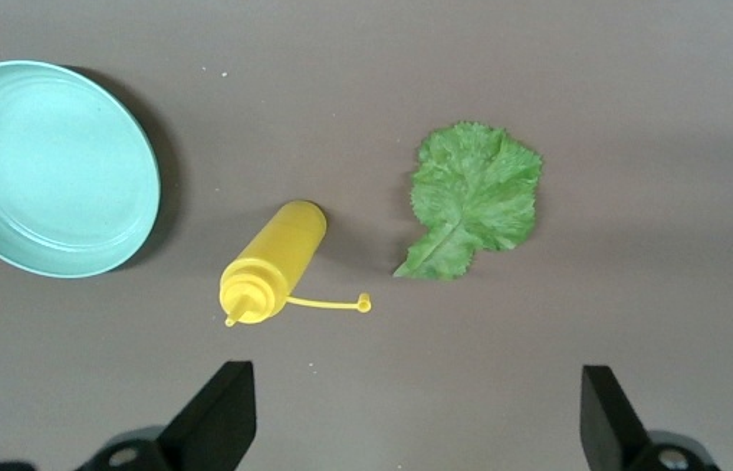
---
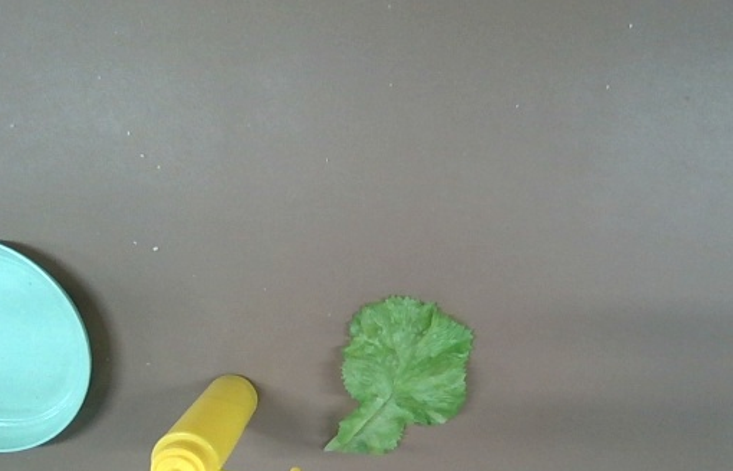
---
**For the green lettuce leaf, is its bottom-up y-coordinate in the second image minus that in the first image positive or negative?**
negative

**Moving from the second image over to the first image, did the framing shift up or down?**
down

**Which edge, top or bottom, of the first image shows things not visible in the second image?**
bottom

